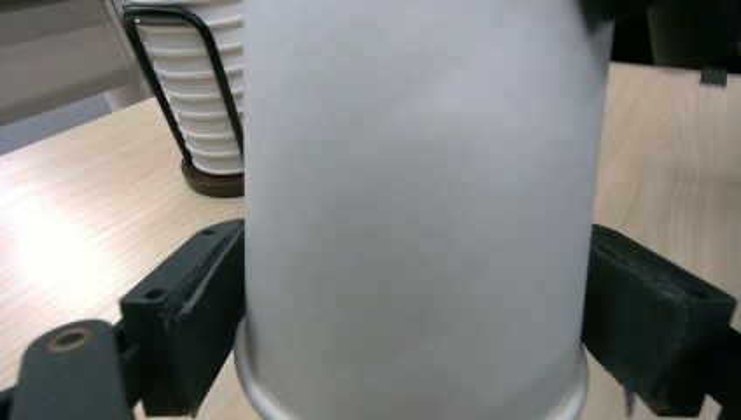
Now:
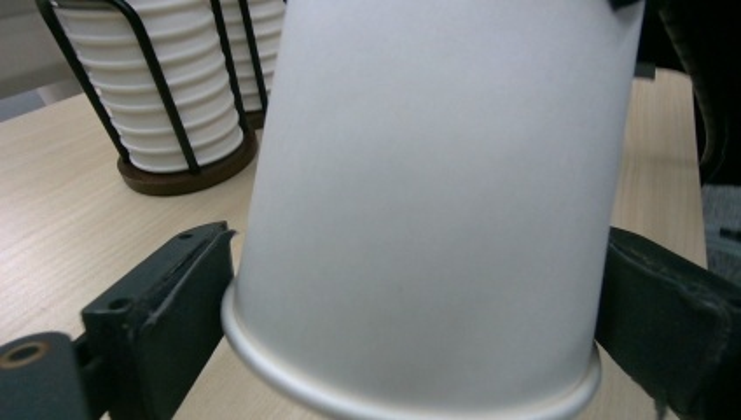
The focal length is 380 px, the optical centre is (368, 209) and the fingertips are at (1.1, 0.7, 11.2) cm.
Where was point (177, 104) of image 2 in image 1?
[238, 111]
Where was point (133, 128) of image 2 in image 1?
[198, 133]
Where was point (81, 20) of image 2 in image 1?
[159, 35]
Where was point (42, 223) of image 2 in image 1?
[116, 218]
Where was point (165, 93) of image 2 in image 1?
[228, 101]
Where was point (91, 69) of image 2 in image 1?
[165, 79]
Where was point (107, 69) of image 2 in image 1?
[179, 79]
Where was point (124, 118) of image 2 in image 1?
[191, 124]
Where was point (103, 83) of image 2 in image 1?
[175, 91]
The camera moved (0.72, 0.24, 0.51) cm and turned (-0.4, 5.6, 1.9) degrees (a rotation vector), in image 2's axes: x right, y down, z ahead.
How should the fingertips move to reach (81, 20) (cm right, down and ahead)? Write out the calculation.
Match in image 1: (159, 35)
Lens distortion: small
With the camera's turn undone = (159, 35) rotated by (0.4, -5.6, -1.9) degrees = (101, 29)
Disparity in x = 101 − 81 = 20 px
Pixels from centre = 101 − 368 = -267 px
Depth = (focal length × move right − pixels from centre × move ahead) / disparity = (380 × 0.72 − (-267) × 0.51) / 20 = (273.6 − (-136.17)) / 20 = 409.77 / 20 = 20.5 cm
Right of the camera ≈ -15.7 cm
Down from the camera ≈ -10.3 cm
Offset = (right, down, depth) − fingertips = (-15.7, -10.3, 20.5) − (1.1, 0.7, 11.2) = (-16.8, -11.0, 9.3) cm
Between the fingers? no
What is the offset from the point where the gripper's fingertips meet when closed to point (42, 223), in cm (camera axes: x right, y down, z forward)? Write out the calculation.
Match in image 1: (116, 218)
Lens distortion: small
With the camera's turn undone = (116, 218) rotated by (0.4, -5.6, -1.9) degrees = (59, 226)
Disparity in x = 59 − 42 = 17 px
Pixels from centre = 59 − 368 = -309 px
Depth = (focal length × move right − pixels from centre × move ahead) / disparity = (380 × 0.72 − (-309) × 0.51) / 17 = (273.6 − (-157.59)) / 17 = 431.19 / 17 = 25.4 cm
Right of the camera ≈ -22.0 cm
Down from the camera ≈ 1.0 cm
Offset = (right, down, depth) − fingertips = (-22.0, 1.0, 25.4) − (1.1, 0.7, 11.2) = (-23.1, 0.3, 14.2) cm
Between the fingers? no
